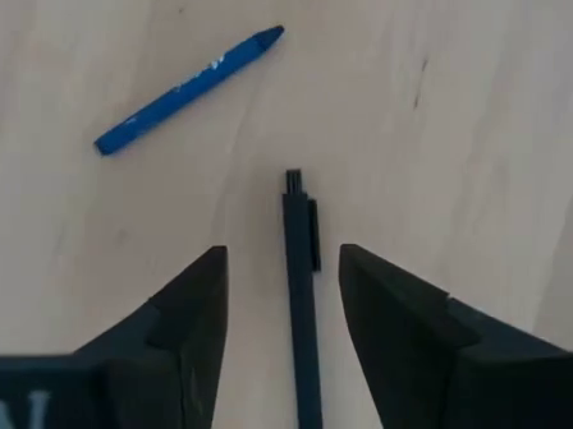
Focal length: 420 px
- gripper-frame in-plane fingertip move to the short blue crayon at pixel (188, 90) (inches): 1.3 left, then 1.5 up
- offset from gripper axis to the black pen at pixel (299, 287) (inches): 0.5 right, then 1.4 down
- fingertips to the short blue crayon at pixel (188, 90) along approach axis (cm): 7.5
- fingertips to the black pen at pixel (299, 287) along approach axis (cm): 4.6
